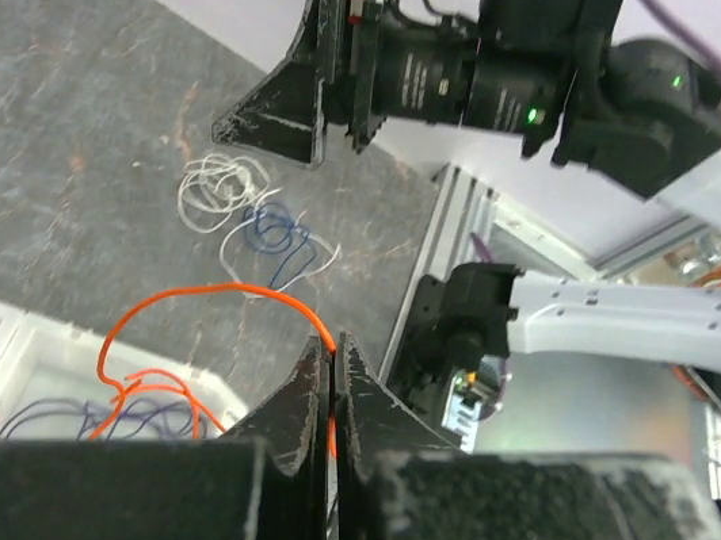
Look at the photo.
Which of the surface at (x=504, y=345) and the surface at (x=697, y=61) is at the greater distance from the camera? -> the surface at (x=504, y=345)
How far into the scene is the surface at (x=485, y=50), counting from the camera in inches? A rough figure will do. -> 12 inches
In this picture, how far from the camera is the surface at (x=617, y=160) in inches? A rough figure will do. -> 12 inches
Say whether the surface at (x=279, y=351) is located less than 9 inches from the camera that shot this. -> no
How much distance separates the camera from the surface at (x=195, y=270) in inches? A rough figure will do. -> 20 inches
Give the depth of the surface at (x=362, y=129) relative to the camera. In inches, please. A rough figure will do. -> 13 inches
